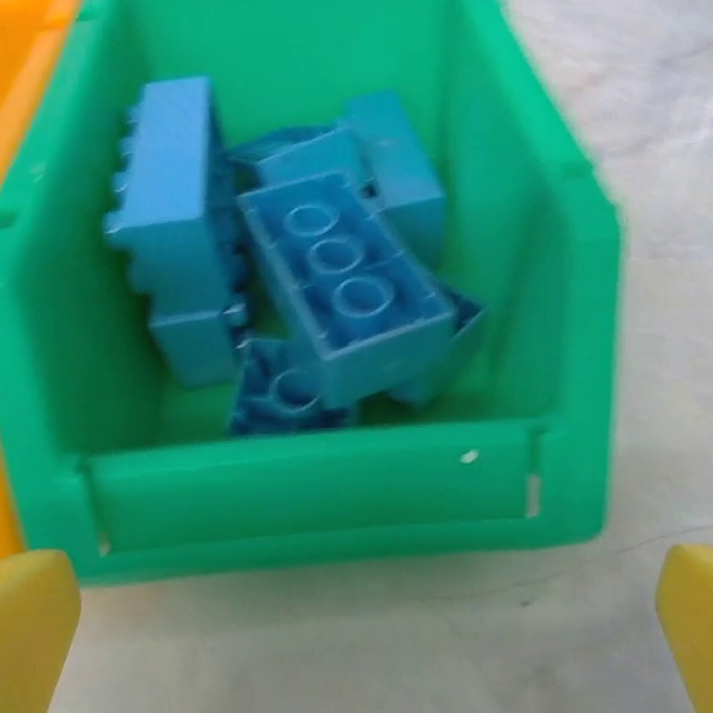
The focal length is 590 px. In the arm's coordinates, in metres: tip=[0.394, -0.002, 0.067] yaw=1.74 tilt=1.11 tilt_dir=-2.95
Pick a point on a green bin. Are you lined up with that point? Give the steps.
Green bin: at (321, 498)
Where the gripper would land, going straight down: (379, 651)
Offset right in the picture ≈ -0.010 m
Offset up in the picture ≈ 0.022 m
Picture right, in the arm's axes = (cos(yaw), sin(yaw)) = (cos(1.74), sin(1.74)) = (-0.168, 0.986)
Picture up, in the arm's axes = (-sin(yaw), cos(yaw)) = (-0.986, -0.168)
Move = offset right × picture right + offset up × picture up = -0.010 × (-0.168, 0.986) + 0.022 × (-0.986, -0.168) = (-0.020, -0.014) m
Goal = tip + move = (0.394, -0.002) + (-0.020, -0.014) = (0.374, -0.016) m
Distance to move = √((-0.020)² + (-0.014)²) = 0.024 m
Lined up (within 0.02 m)? 0.024 ≥ 0.02, so no
